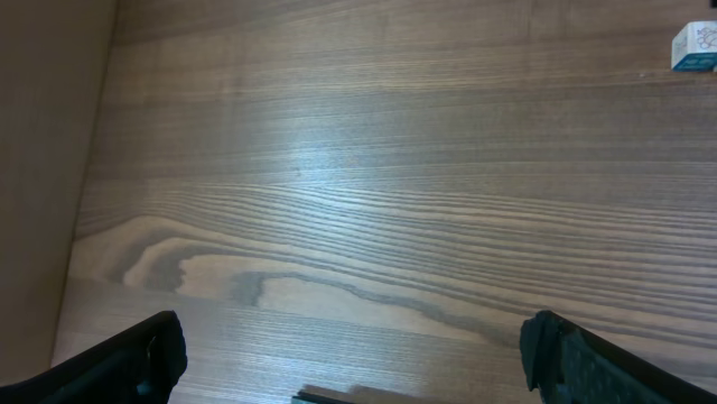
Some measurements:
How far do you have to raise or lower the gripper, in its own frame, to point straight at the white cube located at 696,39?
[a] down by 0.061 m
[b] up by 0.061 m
[b] up by 0.061 m
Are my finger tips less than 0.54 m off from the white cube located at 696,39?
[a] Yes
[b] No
[a] Yes
